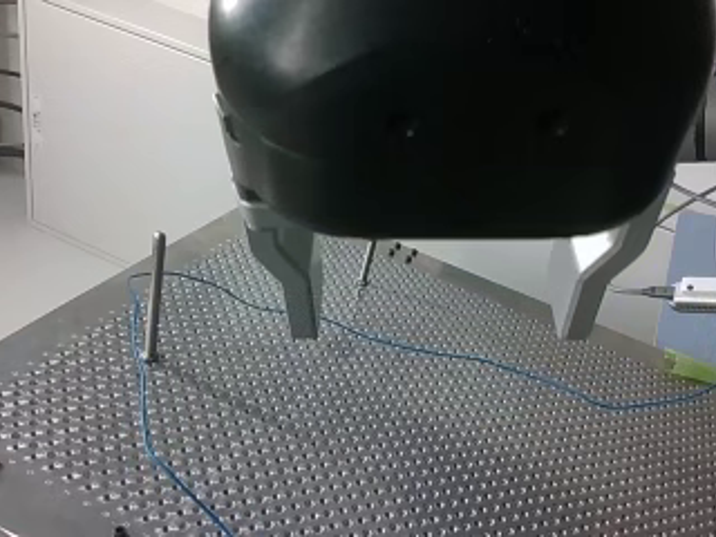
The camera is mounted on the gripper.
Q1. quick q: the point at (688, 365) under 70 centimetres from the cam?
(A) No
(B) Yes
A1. (A) No

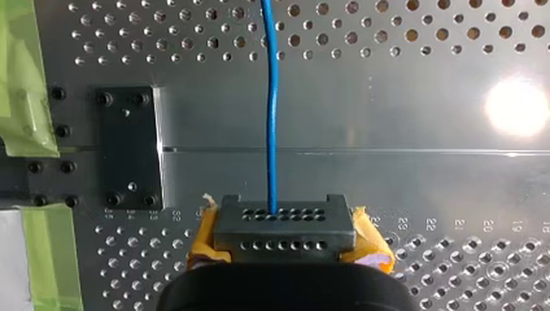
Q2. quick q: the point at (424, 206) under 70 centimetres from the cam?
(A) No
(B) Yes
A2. (B) Yes

